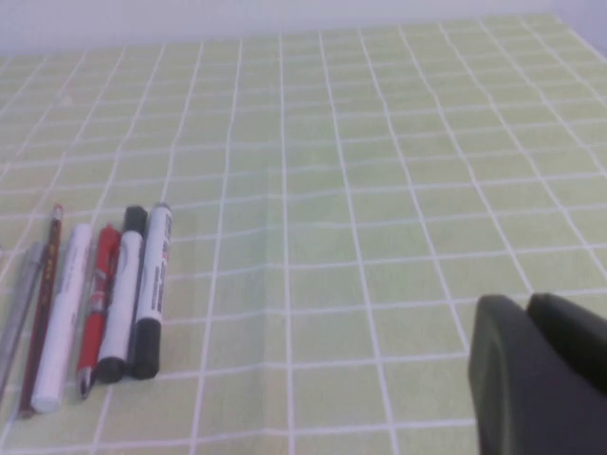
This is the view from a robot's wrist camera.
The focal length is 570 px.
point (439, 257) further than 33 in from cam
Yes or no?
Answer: No.
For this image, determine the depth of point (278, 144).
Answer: About 19.5 in.
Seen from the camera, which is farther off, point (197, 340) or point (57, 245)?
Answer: Point (57, 245).
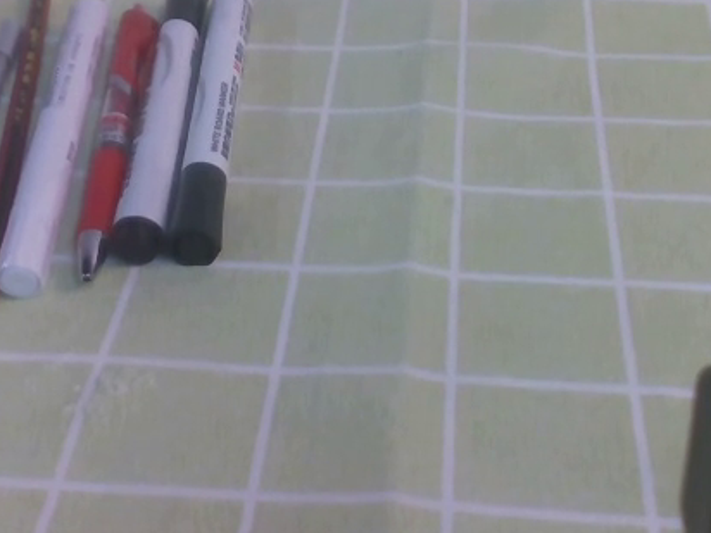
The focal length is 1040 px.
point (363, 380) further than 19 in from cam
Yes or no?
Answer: No.
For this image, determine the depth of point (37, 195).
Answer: About 12.5 in.
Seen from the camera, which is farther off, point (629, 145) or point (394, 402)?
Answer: Point (629, 145).
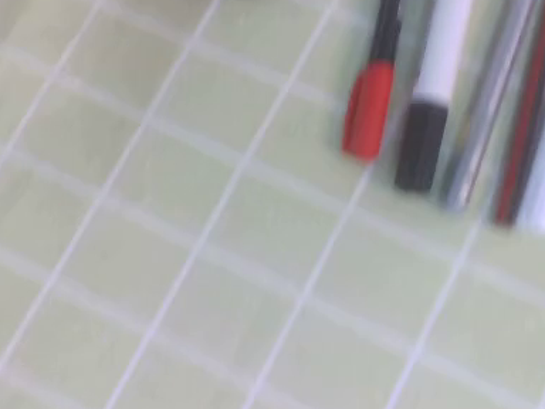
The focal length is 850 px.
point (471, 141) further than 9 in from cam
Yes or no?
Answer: Yes.
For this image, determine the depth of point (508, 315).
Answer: About 12.6 in.
